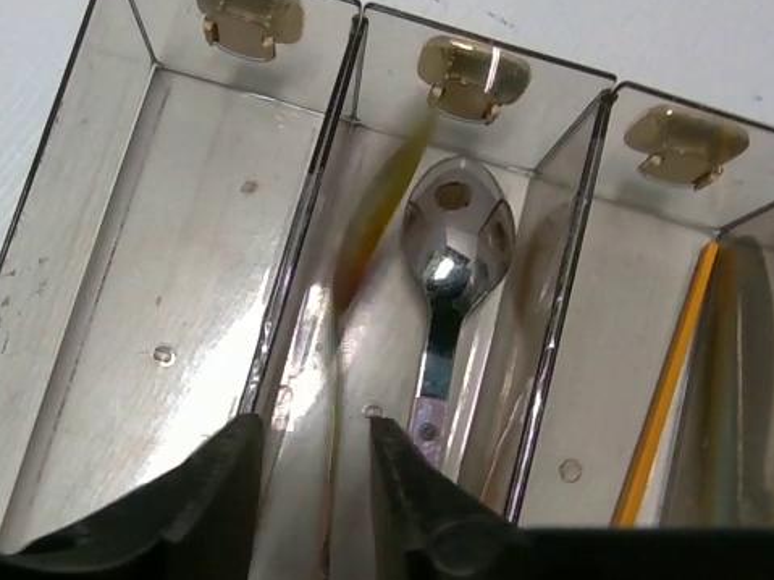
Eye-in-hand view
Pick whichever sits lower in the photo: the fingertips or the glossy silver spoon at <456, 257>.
the fingertips
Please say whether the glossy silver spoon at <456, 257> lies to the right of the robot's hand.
yes
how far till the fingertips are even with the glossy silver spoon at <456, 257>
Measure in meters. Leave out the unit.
0.093
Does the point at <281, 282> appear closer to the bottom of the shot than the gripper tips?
no
